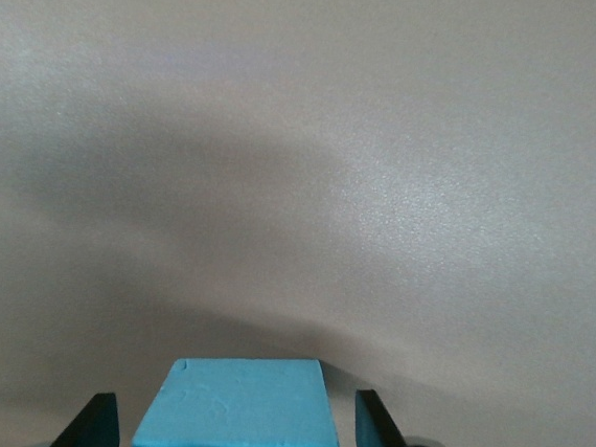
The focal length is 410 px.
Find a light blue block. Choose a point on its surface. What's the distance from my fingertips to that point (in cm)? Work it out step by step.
Where the fingertips would meet: at (237, 396), depth: about 16.4 cm
Light blue block: at (232, 427), depth: about 12.2 cm
Ahead = object depth - fingertip depth = 12.2 - 16.4 = -4.2 cm
Right of the fingertips: about 0.1 cm
Down from the fingertips: about -0.6 cm
Straight-line distance = sqrt(ahead^2 + right^2 + down^2) = sqrt((-4.2)^2 + 0.1^2 + (-0.6)^2) = 4.2 cm
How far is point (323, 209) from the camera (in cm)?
16.1
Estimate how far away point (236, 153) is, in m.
0.158
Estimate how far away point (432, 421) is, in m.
0.174
